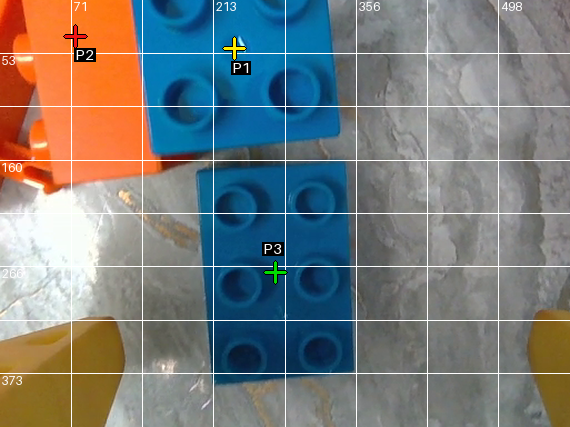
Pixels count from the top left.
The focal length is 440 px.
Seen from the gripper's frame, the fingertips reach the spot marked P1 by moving 1.5 cm left, 6.0 cm up and 0.2 cm forward.
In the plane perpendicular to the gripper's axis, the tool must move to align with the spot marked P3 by 1.1 cm left and 1.4 cm up.
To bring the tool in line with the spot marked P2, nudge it left.
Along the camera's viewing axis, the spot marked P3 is 9.1 cm out.
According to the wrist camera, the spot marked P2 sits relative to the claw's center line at 6.1 cm up.
